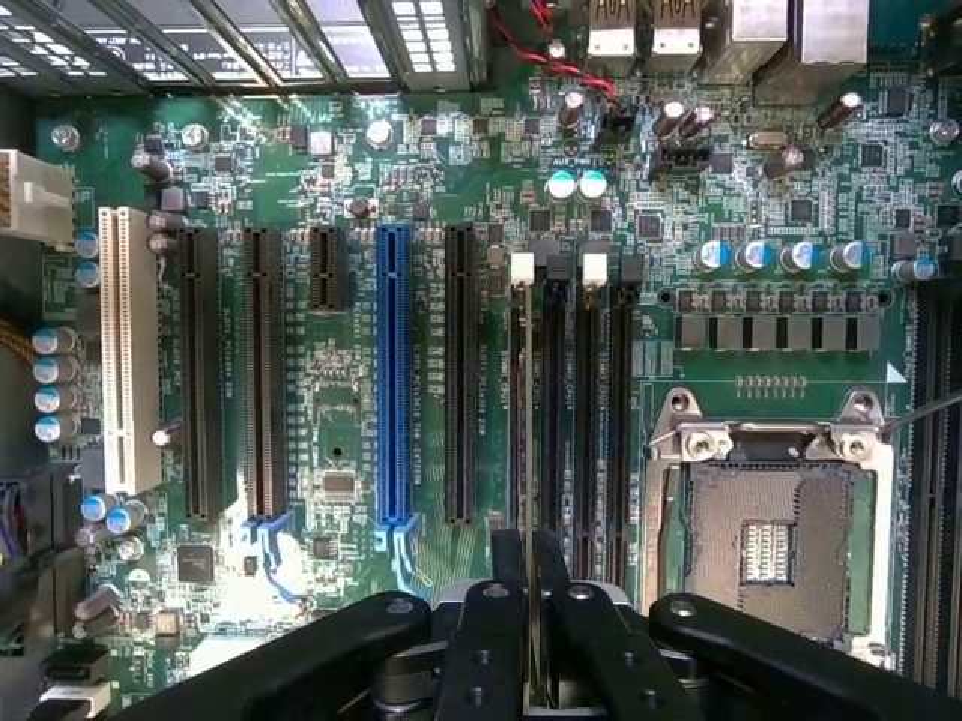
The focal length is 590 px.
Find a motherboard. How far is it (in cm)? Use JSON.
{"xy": [363, 334], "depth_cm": 18.6}
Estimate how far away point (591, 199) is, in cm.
17.7
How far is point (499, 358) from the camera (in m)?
0.185
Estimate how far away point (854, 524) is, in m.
0.182
